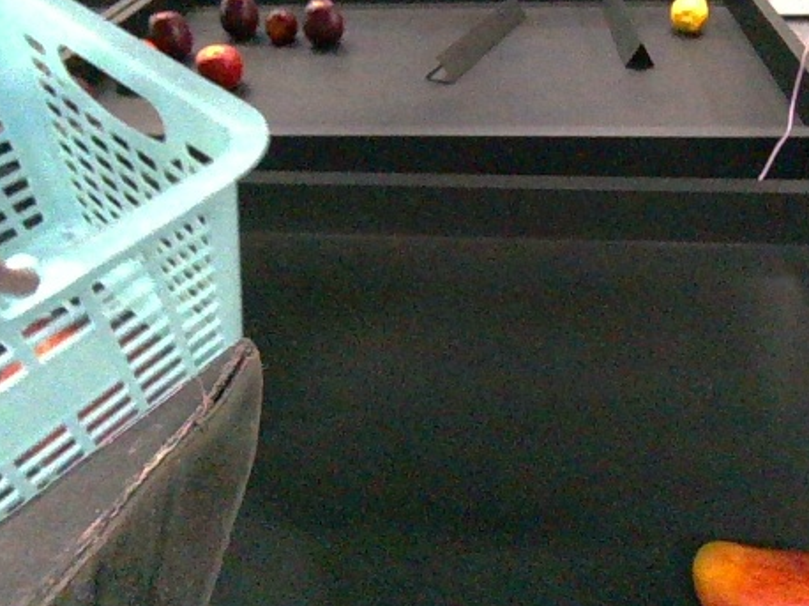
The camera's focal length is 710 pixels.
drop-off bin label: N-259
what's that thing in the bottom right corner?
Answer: an orange-red fruit, maybe a mango
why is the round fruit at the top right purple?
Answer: it's not purple, it's yellow
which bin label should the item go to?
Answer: It should go to the bin labeled N-259.
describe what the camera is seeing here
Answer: A light blue-green plastic basket sits at the left of a mostly empty dark surface, with several pieces of fruit scattered around the display.
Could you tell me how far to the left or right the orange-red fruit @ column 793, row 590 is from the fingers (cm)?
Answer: right 17.7
